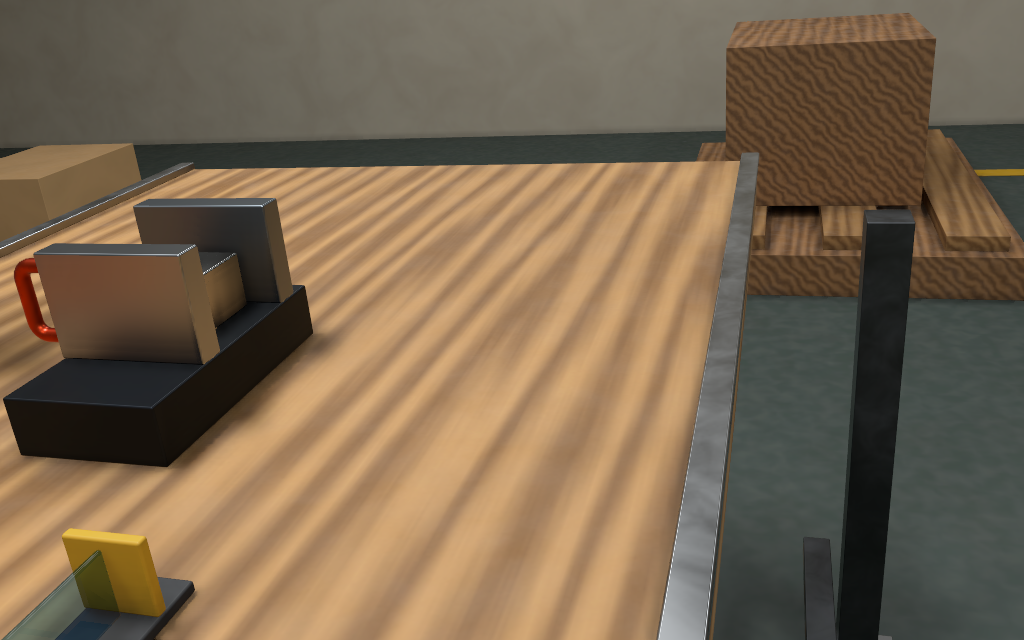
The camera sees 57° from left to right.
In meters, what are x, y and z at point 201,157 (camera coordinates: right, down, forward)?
(-1.924, -1.007, 5.835)

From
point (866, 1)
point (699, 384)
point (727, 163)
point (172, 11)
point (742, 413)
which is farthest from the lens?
point (172, 11)

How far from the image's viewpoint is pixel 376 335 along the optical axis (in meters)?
0.877

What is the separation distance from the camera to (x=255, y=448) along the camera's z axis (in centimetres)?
69.9

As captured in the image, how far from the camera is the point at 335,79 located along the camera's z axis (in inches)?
229.75

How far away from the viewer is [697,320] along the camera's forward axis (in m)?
0.850

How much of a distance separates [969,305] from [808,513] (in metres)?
1.271

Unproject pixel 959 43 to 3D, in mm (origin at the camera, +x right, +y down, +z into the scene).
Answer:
(2314, -1430, 4870)

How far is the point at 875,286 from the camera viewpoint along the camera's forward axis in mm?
1281

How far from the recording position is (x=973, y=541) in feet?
6.040

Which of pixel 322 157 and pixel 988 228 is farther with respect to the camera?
pixel 322 157

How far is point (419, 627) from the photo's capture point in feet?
1.657

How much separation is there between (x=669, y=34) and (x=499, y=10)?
98.3cm

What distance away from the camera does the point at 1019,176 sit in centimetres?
407.0

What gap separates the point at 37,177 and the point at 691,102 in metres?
3.384

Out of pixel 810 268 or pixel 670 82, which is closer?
pixel 810 268

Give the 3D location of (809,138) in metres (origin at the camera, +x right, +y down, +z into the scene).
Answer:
(1.012, -0.617, 3.204)

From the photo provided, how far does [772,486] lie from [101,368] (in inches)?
64.53

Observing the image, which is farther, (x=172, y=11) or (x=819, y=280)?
(x=172, y=11)

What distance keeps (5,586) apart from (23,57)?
6791 mm

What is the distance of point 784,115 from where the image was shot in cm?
319.5

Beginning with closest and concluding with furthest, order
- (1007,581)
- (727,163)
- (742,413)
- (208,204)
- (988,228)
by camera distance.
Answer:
(208,204)
(727,163)
(1007,581)
(742,413)
(988,228)

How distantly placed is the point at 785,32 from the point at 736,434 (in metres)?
1.780
